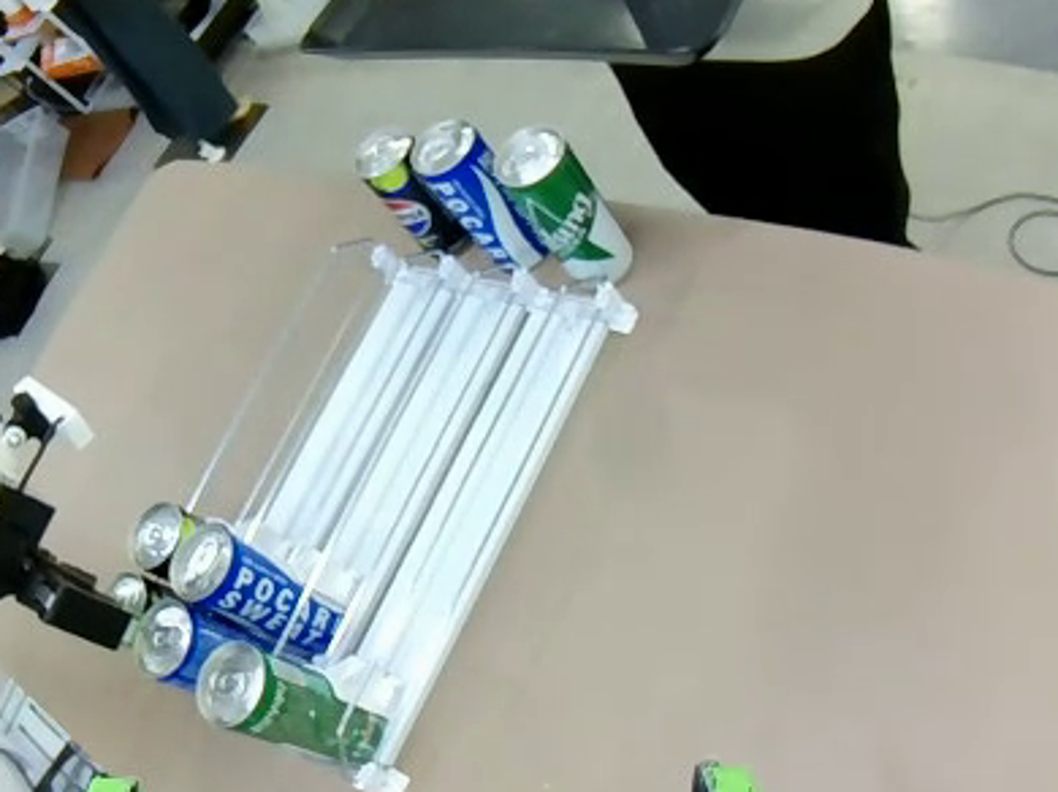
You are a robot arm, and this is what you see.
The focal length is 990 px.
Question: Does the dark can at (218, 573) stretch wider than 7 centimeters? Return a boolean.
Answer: false

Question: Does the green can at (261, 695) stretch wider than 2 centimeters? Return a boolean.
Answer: true

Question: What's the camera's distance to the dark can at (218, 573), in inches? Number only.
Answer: 23.7

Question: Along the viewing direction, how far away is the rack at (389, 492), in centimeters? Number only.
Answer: 73.7

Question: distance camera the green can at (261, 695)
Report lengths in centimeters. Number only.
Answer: 54.9

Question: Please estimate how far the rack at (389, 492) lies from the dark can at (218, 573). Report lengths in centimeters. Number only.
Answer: 17.4

